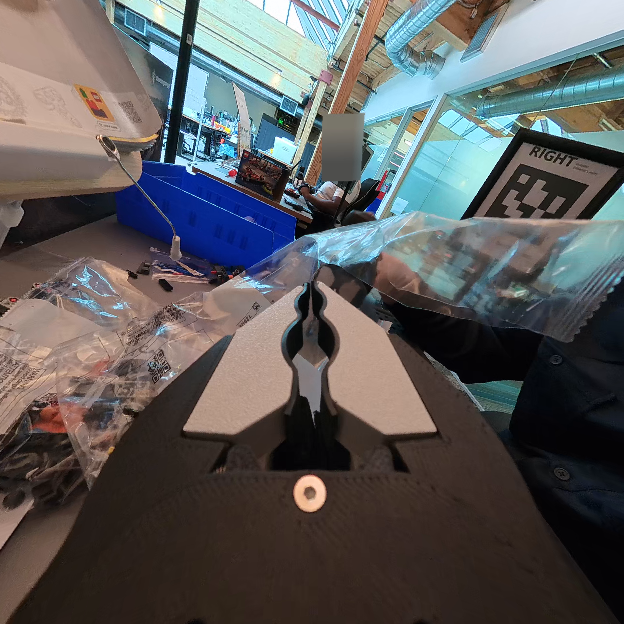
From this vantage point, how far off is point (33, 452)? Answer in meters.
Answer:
0.149
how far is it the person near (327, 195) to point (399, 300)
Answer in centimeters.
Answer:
201.1
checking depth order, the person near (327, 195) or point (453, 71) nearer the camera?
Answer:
person near (327, 195)
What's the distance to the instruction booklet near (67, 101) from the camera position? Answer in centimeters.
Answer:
13.5
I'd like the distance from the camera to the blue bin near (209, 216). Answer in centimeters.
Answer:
42.8
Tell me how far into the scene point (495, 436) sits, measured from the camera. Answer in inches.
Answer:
2.5
